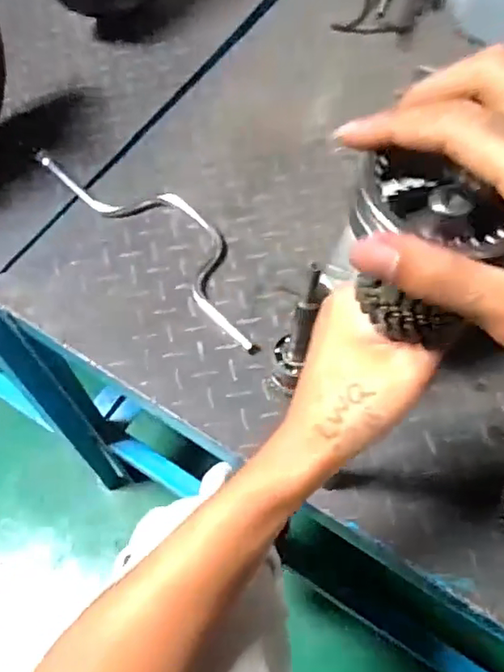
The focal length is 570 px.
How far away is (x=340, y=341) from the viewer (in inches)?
12.22

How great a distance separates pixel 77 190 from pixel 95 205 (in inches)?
1.35

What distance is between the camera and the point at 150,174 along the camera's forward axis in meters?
0.711

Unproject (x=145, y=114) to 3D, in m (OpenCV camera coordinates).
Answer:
(-0.140, -0.283, 0.771)

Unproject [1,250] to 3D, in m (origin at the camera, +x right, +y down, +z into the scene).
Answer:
(-0.292, -0.097, 0.663)

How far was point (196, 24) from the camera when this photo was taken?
2.878ft

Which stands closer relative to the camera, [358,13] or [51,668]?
[51,668]

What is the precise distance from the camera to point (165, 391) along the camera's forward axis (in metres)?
0.568

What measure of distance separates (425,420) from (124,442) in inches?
23.82

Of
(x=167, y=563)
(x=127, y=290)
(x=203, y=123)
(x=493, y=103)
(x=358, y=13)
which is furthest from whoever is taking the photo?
(x=358, y=13)

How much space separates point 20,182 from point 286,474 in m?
0.575

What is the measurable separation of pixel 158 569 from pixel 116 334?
12.61 inches

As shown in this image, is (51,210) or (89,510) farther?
(89,510)

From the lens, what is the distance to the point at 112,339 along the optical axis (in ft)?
1.955

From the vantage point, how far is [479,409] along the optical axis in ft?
1.867

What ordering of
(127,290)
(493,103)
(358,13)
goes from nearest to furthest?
(493,103) → (127,290) → (358,13)

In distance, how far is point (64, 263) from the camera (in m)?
0.650

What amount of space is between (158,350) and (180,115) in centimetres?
33.7

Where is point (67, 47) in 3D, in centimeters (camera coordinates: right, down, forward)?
(-26.6, -40.9, 85.7)

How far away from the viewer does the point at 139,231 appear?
671 mm

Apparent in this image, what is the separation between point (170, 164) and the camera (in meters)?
0.718

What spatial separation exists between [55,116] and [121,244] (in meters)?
0.241

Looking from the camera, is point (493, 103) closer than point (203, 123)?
Yes
